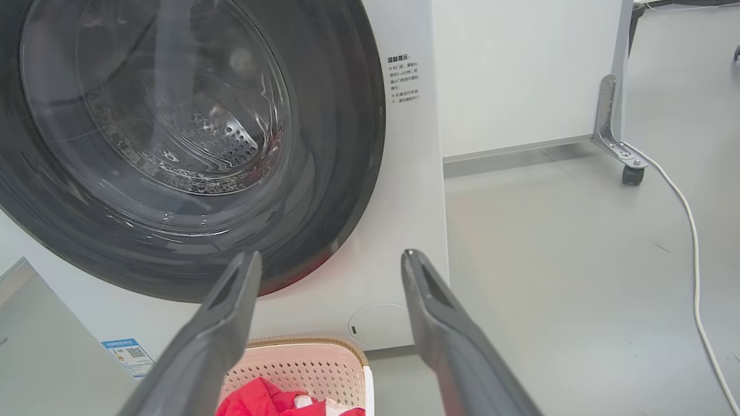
[request] Is the basket nearer to the point the photo was taken from than the spot at x=284, y=29?
[reply] no
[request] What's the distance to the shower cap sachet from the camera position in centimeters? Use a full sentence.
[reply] I can't answer that: there isn't a shower cap sachet in the photo.
[request] what is distance between the spot at x=417, y=33 and the spot at x=338, y=94
(in centimeters) Use a full sentence.
[reply] In the real scene, the spot at x=417, y=33 and the spot at x=338, y=94 are separated by 9.7 centimetres, point to point.
